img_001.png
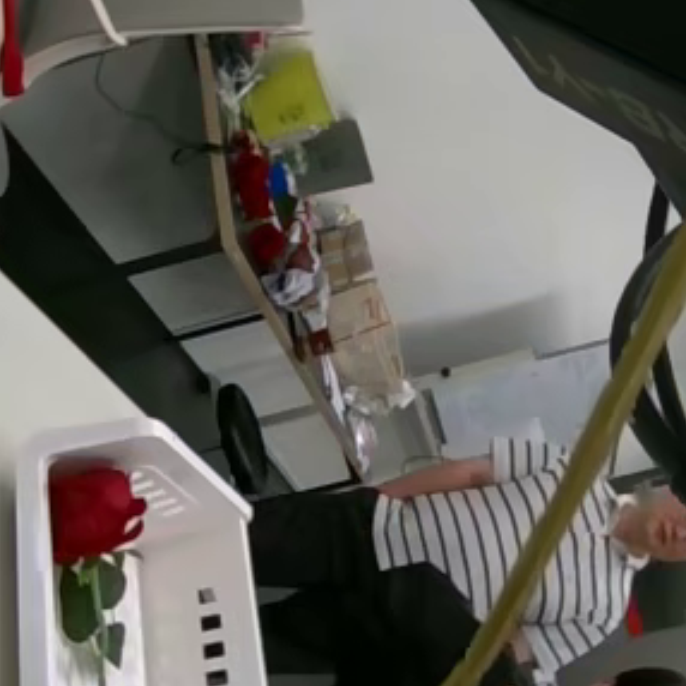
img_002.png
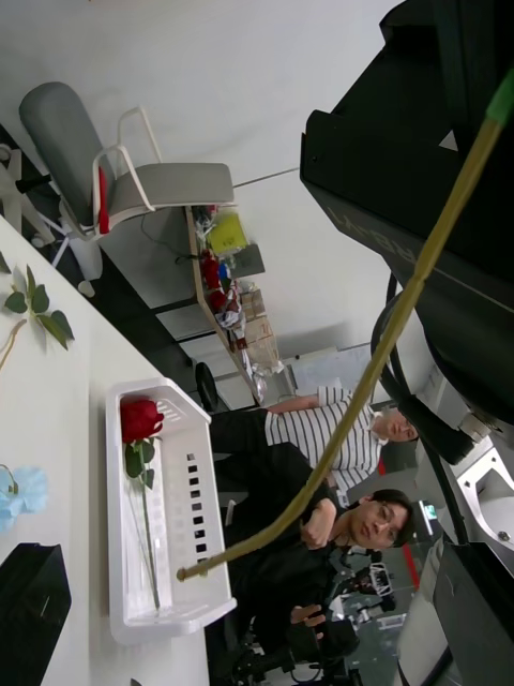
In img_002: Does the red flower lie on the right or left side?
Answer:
left
